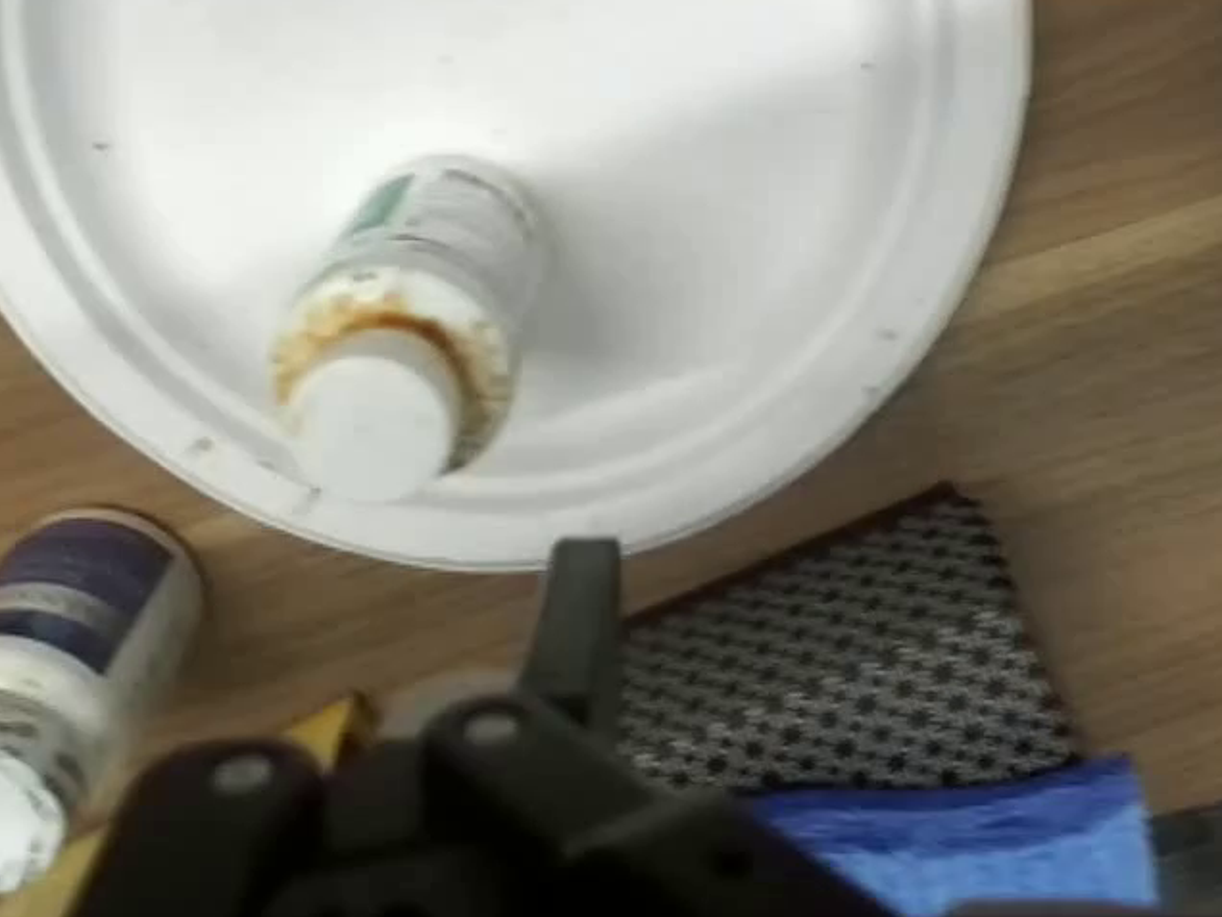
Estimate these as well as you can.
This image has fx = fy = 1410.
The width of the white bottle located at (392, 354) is 38 millimetres.
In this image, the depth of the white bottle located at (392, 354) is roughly 220 millimetres.
